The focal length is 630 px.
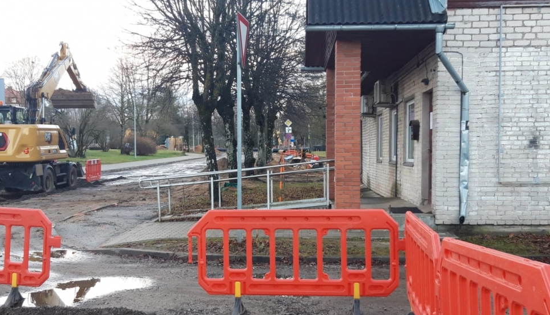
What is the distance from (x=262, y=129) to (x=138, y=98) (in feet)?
105

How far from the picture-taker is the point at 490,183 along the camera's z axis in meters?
10.8

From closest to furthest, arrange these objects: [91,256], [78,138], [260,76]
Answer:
[91,256], [260,76], [78,138]

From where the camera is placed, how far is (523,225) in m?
10.8

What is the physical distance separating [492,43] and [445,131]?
1.66 m

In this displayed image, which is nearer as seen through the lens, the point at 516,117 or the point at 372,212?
the point at 372,212

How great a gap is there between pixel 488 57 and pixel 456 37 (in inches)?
25.3

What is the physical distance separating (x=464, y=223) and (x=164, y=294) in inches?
230

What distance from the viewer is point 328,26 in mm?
10294

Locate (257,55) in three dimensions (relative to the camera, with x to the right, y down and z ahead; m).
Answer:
(-0.66, -3.91, 24.20)

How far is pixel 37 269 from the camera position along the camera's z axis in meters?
8.64

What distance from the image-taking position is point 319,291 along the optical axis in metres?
6.16

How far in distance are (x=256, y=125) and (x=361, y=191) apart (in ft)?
36.1

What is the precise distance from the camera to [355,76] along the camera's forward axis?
35.5 ft

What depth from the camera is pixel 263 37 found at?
24.2 meters

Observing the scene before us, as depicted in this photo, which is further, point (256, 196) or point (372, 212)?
point (256, 196)

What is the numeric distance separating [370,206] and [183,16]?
841 cm

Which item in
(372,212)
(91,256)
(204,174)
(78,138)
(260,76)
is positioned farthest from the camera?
(78,138)

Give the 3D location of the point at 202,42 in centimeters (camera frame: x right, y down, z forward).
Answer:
(-215, -338, 1856)

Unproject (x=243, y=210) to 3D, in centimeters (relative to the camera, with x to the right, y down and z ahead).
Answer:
(-31, 52, 613)

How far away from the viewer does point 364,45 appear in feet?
39.0

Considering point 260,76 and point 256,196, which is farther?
point 260,76

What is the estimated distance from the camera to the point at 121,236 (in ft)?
39.0
